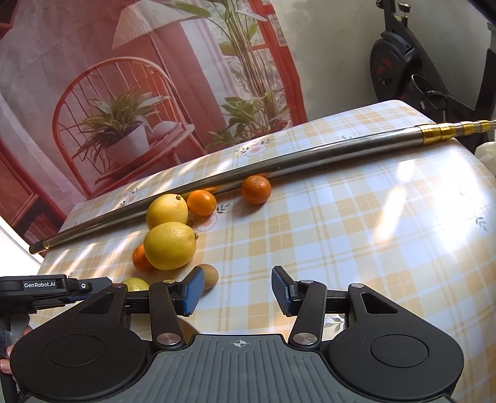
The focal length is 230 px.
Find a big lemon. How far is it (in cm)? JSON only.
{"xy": [169, 245], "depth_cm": 23.8}
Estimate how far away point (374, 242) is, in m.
0.20
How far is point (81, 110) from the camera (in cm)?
50.5
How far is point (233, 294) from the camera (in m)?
0.22
